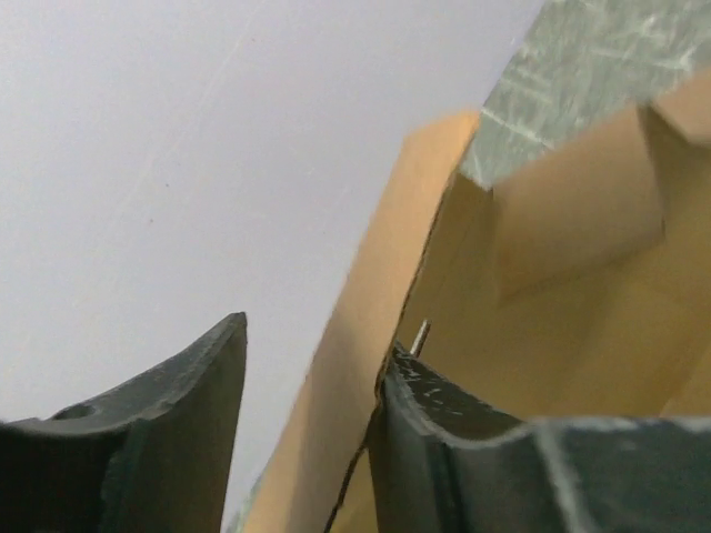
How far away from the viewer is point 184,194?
1.473 ft

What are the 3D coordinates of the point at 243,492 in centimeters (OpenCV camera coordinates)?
(-14.7, 29.7, 61.7)

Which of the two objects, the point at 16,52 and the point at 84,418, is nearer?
the point at 84,418

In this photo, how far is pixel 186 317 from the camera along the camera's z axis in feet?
1.61

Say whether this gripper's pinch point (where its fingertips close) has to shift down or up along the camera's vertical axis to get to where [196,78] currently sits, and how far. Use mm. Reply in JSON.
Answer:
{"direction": "up", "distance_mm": 187}

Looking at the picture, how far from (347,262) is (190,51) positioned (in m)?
0.29

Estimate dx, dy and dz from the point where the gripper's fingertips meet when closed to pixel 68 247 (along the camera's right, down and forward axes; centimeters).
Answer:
(-23.8, -3.6, 25.7)

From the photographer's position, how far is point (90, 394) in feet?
1.50

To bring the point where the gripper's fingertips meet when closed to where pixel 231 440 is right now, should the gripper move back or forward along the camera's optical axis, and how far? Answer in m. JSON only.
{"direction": "back", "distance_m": 0.033}

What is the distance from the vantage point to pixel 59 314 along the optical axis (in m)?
0.42

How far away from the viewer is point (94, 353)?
17.67 inches

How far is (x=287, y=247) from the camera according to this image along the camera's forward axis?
1.747 ft

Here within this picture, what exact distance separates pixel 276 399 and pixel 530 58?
0.52m

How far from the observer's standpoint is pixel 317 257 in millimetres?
561

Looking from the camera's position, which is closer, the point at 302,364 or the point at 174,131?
the point at 174,131

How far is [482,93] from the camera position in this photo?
2.023 feet

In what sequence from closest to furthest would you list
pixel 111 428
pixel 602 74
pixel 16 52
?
pixel 111 428 → pixel 16 52 → pixel 602 74

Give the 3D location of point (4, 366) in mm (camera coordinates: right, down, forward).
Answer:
(-316, 91, 406)

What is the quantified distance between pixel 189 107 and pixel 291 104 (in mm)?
103

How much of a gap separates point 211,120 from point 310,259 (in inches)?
7.55

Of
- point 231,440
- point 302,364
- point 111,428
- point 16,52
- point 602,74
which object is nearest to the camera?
point 111,428

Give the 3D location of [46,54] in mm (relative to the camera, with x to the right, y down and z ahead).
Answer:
(-246, -168, 362)

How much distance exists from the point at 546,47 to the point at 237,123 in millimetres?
386

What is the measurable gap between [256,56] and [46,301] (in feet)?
0.97

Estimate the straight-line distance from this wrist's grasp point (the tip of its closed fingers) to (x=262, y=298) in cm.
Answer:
39.9

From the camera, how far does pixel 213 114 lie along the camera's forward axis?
17.30 inches

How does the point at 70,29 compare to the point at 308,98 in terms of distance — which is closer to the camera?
the point at 70,29
